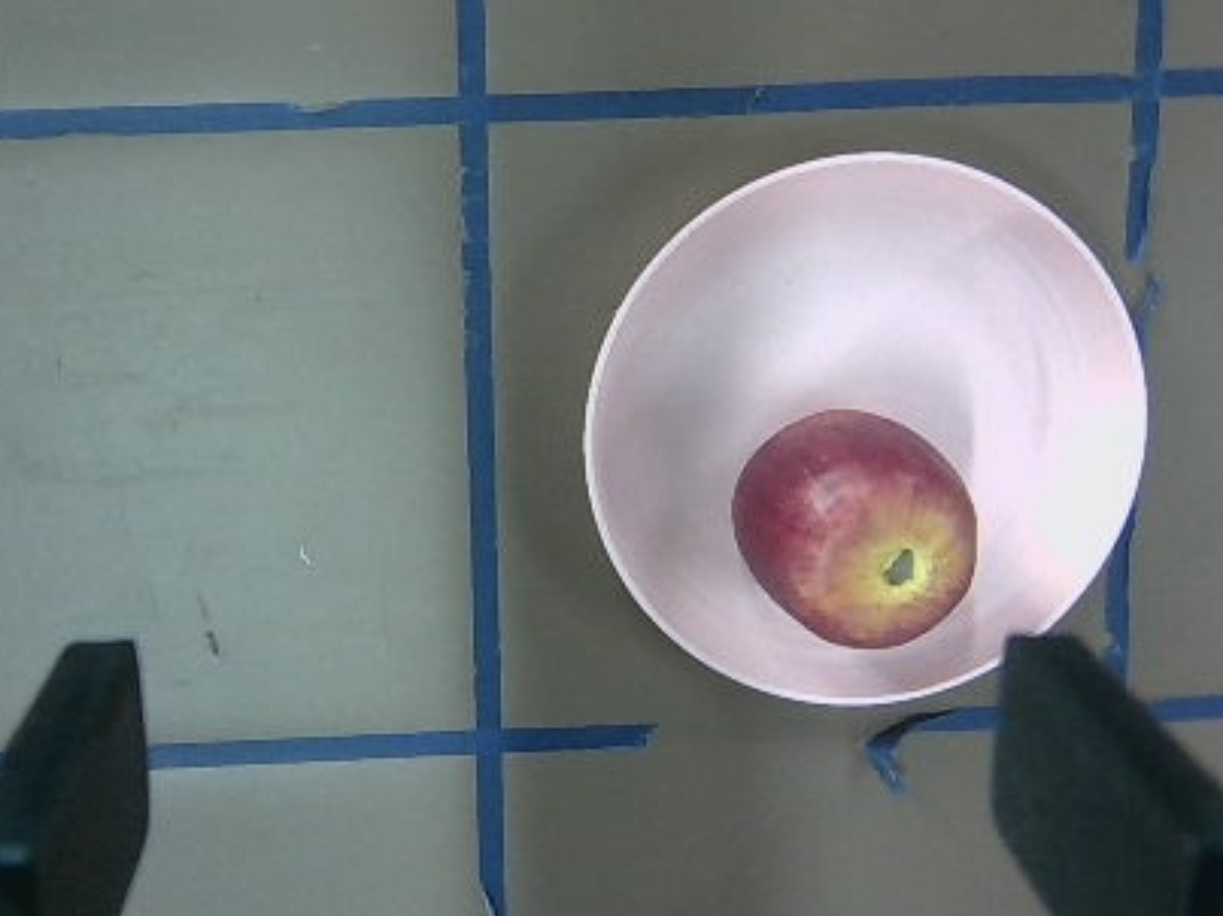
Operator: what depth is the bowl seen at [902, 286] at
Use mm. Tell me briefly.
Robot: Maybe 508 millimeters.
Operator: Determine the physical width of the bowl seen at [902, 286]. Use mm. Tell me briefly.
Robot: About 196 millimeters across.
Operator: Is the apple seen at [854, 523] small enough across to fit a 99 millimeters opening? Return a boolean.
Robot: true
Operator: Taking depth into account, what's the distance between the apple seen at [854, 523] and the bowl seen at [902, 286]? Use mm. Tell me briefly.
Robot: Roughly 101 millimeters.
